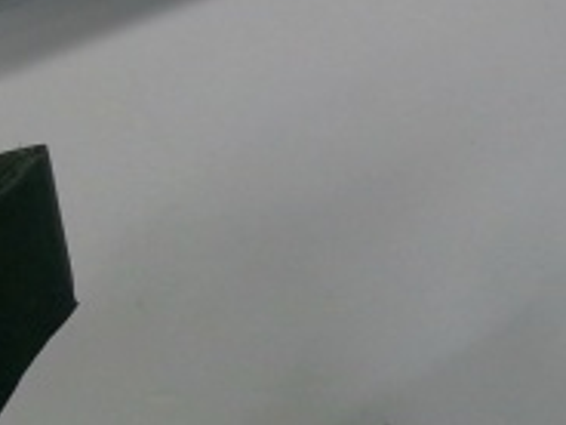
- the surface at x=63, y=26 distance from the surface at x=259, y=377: 0.158 meters
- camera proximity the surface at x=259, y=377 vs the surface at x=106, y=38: the surface at x=259, y=377
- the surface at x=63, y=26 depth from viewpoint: 0.248 meters
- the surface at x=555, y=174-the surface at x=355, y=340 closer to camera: the surface at x=355, y=340
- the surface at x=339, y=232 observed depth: 0.182 meters
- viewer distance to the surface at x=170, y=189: 0.197 meters
